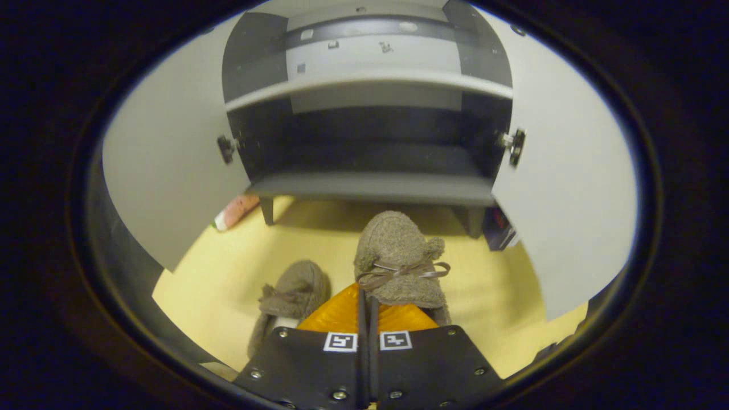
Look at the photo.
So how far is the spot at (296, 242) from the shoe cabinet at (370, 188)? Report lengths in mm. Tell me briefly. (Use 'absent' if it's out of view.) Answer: Close to 196 mm.
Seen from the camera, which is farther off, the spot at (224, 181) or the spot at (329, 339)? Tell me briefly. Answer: The spot at (224, 181).
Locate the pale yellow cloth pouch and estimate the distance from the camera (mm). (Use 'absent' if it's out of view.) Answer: absent
